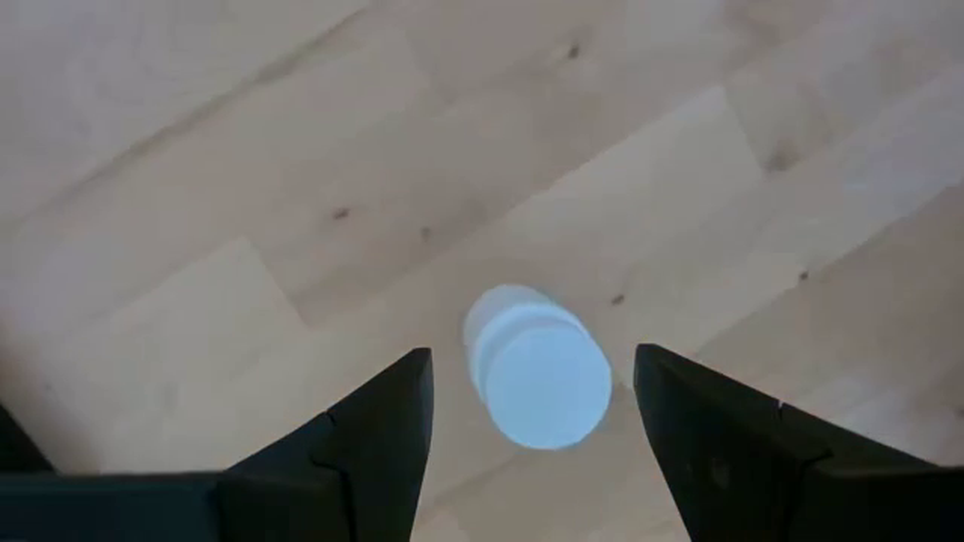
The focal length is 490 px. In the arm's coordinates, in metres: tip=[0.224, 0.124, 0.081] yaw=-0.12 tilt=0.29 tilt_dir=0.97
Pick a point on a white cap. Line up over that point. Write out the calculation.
White cap: at (536, 359)
Spot straight below the gripper: (506, 332)
Error right in the picture ~ 0.008 m
Error up in the picture ~ -0.007 m
Picture right, in the arm's axes = (cos(yaw), sin(yaw)) = (cos(-0.12), sin(-0.12)) = (0.993, -0.120)
Picture up, in the arm's axes = (-sin(yaw), cos(yaw)) = (0.120, 0.993)
Move = error right * picture right + error up * picture up = 0.008 * (0.993, -0.120) + (-0.007) * (0.120, 0.993) = (0.007, -0.008) m
Target = tip + move = (0.224, 0.124) + (0.007, -0.008) = (0.231, 0.116) m
Distance to move = sqrt(0.007**2 + (-0.008)**2) = 0.011 m
Lined up before the move (within 0.02 m)? 0.011 < 0.02, so yes
